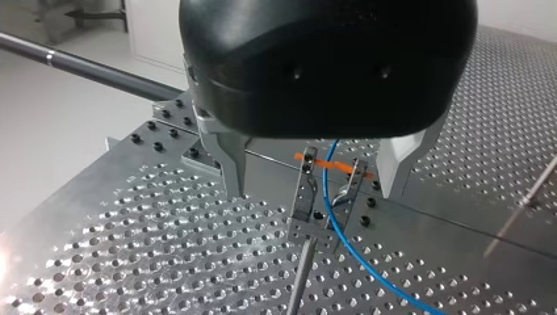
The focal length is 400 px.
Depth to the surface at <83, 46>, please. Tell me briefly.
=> 6.7 feet or so.
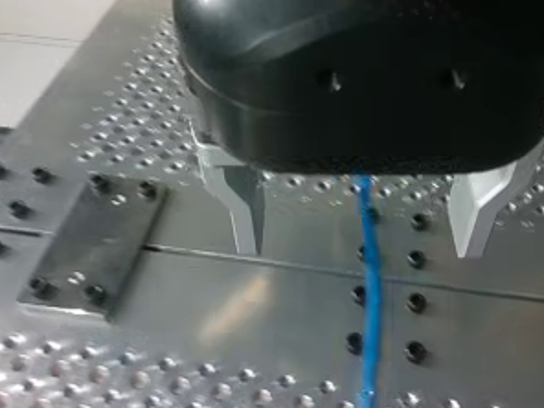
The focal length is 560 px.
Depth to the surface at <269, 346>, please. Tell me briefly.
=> 0.9 feet or so.
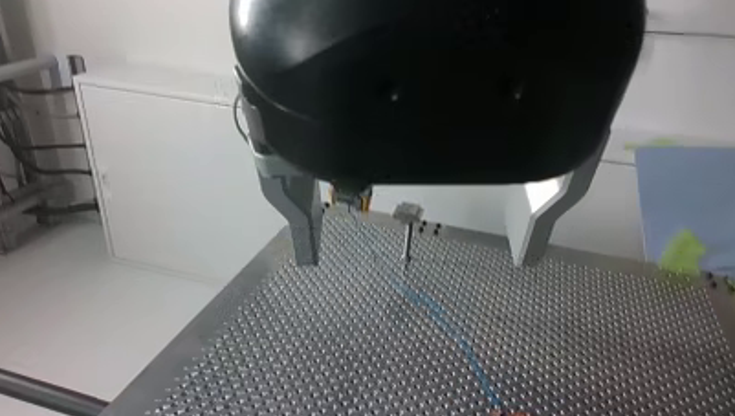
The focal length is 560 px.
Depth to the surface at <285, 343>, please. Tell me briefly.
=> 2.5 feet or so.
